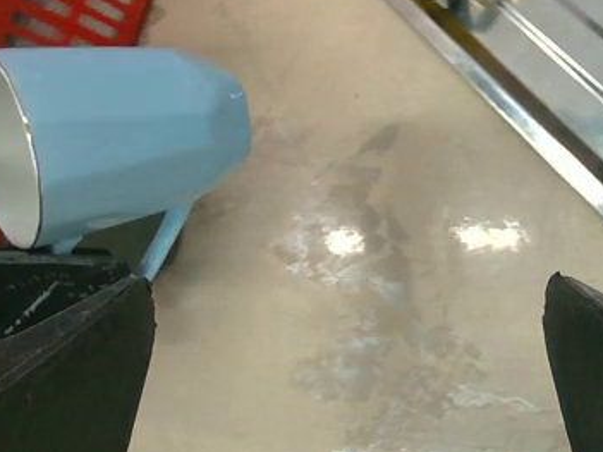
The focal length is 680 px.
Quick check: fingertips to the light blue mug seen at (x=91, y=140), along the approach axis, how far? 4.2 in
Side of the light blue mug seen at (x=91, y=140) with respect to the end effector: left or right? left
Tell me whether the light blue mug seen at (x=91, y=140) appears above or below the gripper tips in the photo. above
